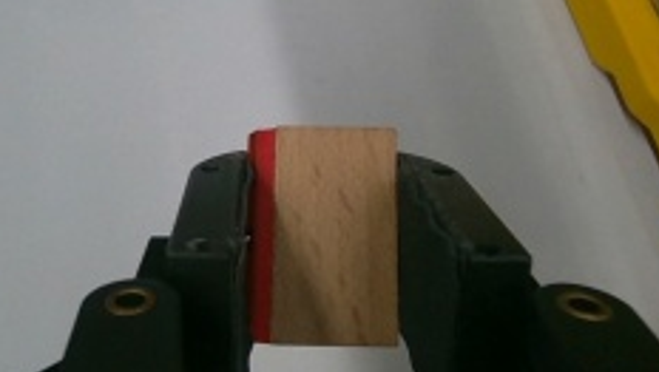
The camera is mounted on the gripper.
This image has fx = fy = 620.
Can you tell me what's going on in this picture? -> A dark two-fingered gripper is holding a wooden block with a red side above a pale surface, with part of something yellow in the top right corner.
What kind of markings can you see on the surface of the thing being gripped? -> It has a light wood grain with small darker flecks, plus a red strip along its left side.
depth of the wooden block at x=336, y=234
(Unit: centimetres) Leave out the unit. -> 8.3
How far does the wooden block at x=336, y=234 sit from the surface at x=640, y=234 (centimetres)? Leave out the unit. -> 19.3
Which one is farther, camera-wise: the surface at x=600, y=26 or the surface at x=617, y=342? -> surface at x=600, y=26
